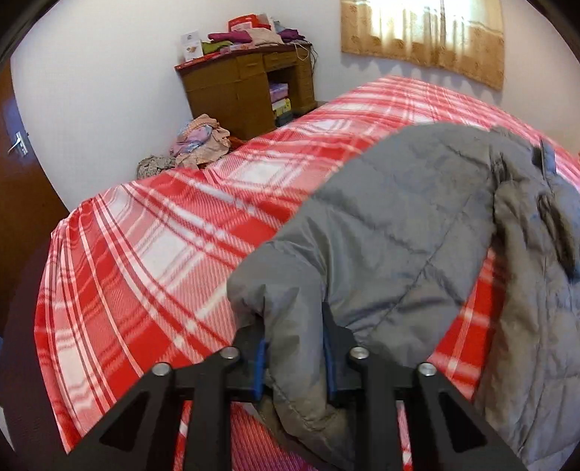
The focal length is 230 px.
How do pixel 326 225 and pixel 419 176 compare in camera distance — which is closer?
pixel 326 225

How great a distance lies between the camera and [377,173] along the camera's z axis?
17.6cm

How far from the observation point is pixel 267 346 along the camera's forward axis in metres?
0.09

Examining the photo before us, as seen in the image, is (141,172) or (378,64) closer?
(141,172)

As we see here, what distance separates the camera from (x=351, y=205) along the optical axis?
15.3cm

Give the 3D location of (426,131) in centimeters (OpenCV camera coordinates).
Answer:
(17.0, -13.4, 23.2)

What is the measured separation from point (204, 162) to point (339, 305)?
149.4 centimetres

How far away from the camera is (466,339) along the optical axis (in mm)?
104

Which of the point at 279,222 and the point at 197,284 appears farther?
the point at 279,222

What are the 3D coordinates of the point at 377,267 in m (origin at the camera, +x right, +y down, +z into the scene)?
(0.051, 0.018, 0.126)

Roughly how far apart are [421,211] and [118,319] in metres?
0.26

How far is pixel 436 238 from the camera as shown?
13.7 cm

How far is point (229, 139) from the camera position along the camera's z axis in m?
1.51

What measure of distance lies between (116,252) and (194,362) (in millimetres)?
161

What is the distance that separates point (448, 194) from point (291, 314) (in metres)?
0.17

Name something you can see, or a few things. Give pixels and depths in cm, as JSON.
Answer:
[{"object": "bed", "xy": [159, 260], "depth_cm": 17.7}, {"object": "wooden desk", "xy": [249, 89], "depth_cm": 131.3}]

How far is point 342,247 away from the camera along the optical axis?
0.442 feet

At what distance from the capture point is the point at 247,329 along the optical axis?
0.300 feet
